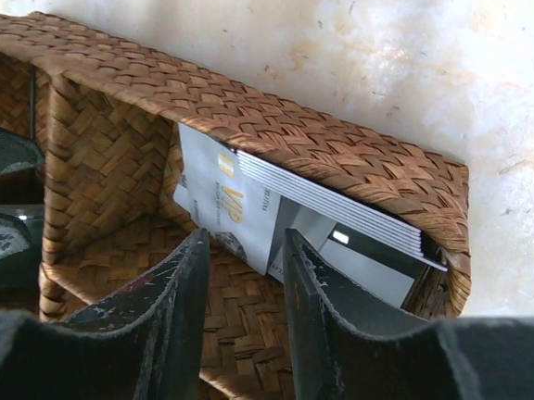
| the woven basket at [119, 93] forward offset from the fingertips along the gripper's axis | 2.9 centimetres. |
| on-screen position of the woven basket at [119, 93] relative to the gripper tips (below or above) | Above. |
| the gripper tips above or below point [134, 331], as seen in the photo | Above. |
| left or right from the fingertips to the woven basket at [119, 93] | Left. |
